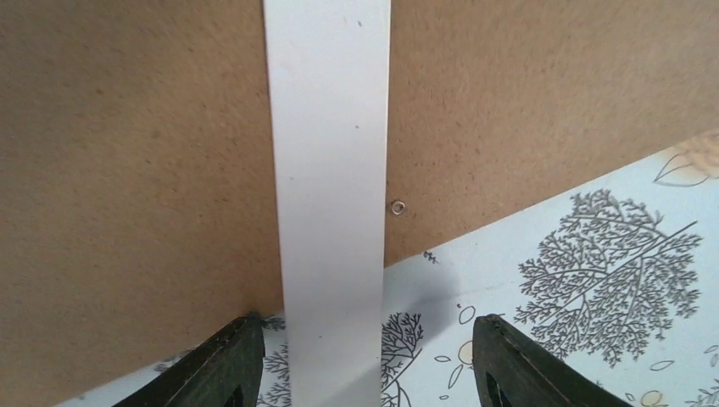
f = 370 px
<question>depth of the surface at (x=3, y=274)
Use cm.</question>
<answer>8.4 centimetres</answer>
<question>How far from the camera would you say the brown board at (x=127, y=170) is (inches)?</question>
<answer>3.1 inches</answer>
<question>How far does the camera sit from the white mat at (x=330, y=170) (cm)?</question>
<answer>8.5 centimetres</answer>
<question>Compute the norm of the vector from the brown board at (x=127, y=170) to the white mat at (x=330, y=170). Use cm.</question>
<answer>4.4 centimetres</answer>
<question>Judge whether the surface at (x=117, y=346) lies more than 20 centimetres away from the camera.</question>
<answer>no</answer>
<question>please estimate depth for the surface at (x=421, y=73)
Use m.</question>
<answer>0.081 metres</answer>
